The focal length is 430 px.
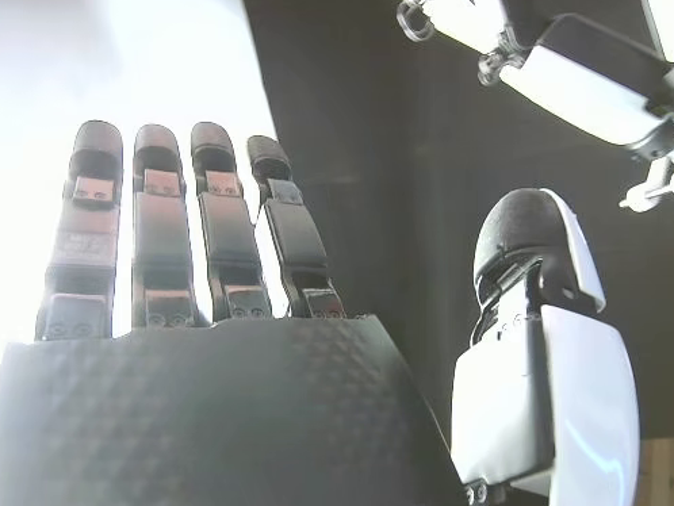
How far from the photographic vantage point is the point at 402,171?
0.74 m

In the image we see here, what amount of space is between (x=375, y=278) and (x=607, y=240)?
38.7 cm

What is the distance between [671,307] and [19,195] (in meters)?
0.91

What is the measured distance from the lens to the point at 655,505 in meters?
1.58

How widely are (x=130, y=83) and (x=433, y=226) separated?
0.50 m

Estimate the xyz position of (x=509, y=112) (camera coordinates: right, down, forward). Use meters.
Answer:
(0.263, -0.213, 0.680)

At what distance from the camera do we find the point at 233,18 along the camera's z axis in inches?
21.59

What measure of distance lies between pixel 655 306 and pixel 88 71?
0.87 meters

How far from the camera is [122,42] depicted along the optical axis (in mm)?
445

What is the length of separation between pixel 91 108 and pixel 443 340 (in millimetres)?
649

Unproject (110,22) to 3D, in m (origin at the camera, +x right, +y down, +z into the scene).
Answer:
(-0.223, -0.228, 0.432)

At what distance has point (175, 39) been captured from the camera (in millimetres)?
492

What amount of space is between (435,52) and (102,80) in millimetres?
473

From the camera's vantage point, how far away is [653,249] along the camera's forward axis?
2.261 feet

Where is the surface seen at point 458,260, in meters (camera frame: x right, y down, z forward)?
(0.211, 0.014, 0.759)

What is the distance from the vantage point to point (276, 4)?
0.59 meters

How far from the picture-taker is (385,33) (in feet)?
2.29

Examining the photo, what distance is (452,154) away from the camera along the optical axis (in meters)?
0.72
